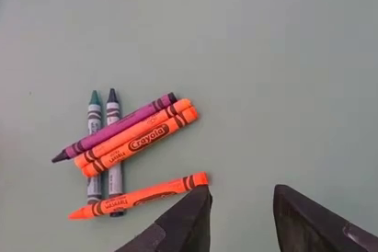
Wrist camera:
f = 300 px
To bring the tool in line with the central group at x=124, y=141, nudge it left.
